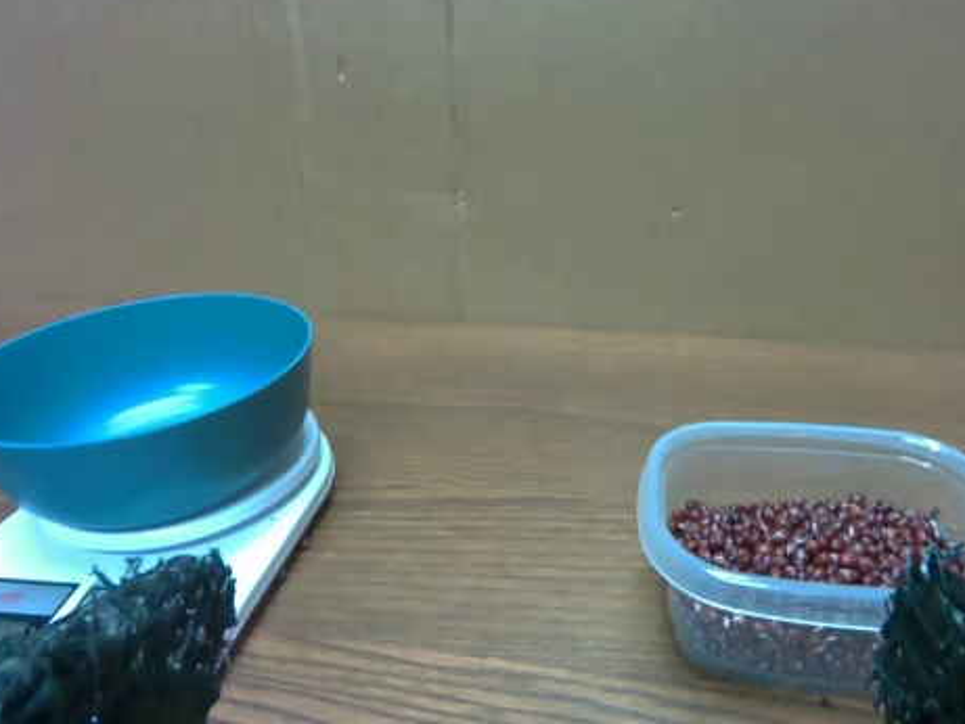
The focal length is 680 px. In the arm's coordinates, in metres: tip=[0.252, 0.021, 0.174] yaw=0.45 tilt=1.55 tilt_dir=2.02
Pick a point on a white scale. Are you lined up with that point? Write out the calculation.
White scale: pixel (15, 580)
Spot straight below the gripper: below the picture
Gap right in the picture ≈ -0.258 m
Gap up in the picture ≈ 0.163 m
Picture right, in the arm's axes = (cos(yaw), sin(yaw)) = (cos(0.45), sin(0.45)) = (0.900, 0.435)
Picture up, in the arm's axes = (-sin(yaw), cos(yaw)) = (-0.435, 0.900)
Move = gap right · picture right + gap up · picture up = -0.258 · (0.900, 0.435) + 0.163 · (-0.435, 0.900) = (-0.303, 0.034) m
Goal = tip + move = (0.252, 0.021) + (-0.303, 0.034) = (-0.051, 0.055) m
Length of the move = √((-0.303)² + 0.034²) = 0.305 m
Lined up (within 0.02 m)? 0.305 ≥ 0.02, so no
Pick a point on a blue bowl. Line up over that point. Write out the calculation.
Blue bowl: pixel (126, 413)
Spot straight below the gripper: below the picture
Gap right in the picture ≈ -0.264 m
Gap up in the picture ≈ 0.273 m
Picture right, in the arm's axes = (cos(yaw), sin(yaw)) = (cos(0.45), sin(0.45)) = (0.900, 0.435)
Picture up, in the arm's axes = (-sin(yaw), cos(yaw)) = (-0.435, 0.900)
Move = gap right · picture right + gap up · picture up = -0.264 · (0.900, 0.435) + 0.273 · (-0.435, 0.900) = (-0.356, 0.131) m
Goal = tip + move = (0.252, 0.021) + (-0.356, 0.131) = (-0.104, 0.152) m
Length of the move = √((-0.356)² + 0.131²) = 0.379 m
Already lined up (within 0.02 m)? 0.379 ≥ 0.02, so no
